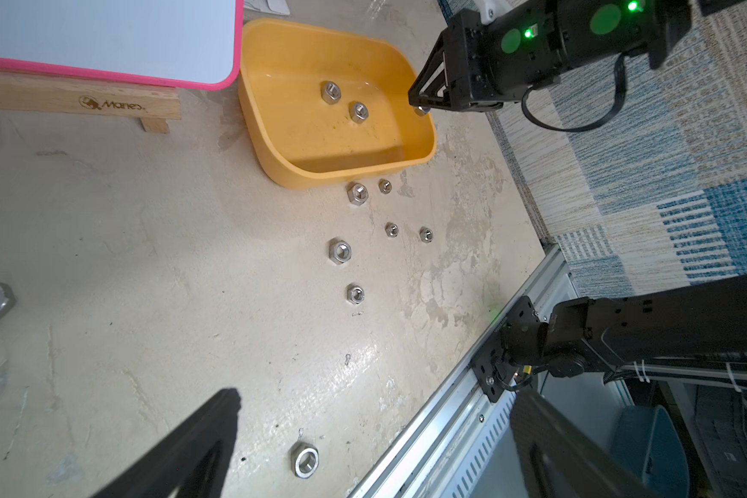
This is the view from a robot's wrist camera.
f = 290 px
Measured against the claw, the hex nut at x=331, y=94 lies left.
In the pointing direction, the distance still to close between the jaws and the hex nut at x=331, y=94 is 0.36 m.
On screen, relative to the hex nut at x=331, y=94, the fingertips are lower.
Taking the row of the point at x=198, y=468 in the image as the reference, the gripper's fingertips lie above it.
